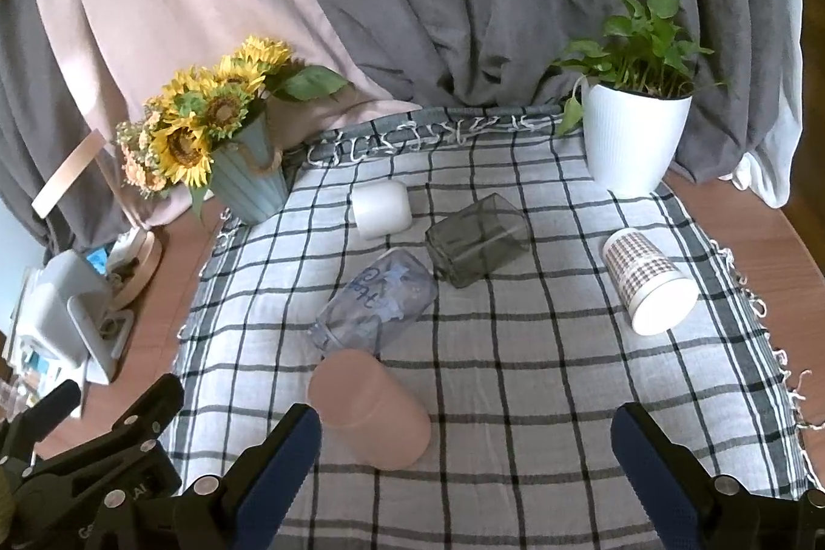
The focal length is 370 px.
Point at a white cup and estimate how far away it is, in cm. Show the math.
Location: (381, 209)
Endpoints: (352, 214), (409, 201)
Span in pixels = sqrt((409 - 352)^2 + (214 - 201)^2) = 58 px
Actual span: about 6.8 cm
Depth = focal length * actual span / span in pixels = 370 * 6.8 / 58 = 43.4 cm
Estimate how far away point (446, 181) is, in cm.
50.9
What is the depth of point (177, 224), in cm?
59.5
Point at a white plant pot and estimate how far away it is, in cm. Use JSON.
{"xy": [633, 139], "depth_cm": 37.6}
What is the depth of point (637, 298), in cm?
30.3
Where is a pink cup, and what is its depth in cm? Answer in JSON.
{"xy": [369, 410], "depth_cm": 22.0}
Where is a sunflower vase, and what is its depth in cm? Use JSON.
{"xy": [248, 182], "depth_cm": 45.7}
